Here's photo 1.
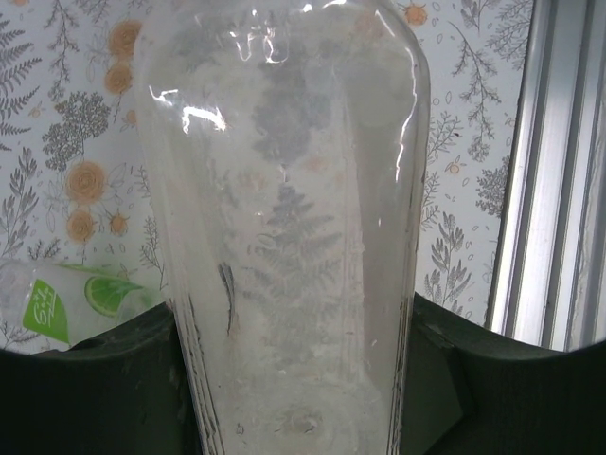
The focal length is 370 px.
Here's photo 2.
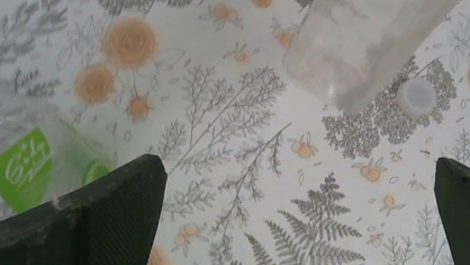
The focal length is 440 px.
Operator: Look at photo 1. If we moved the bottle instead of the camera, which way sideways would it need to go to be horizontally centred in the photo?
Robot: Right
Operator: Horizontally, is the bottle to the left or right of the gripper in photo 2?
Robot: Left
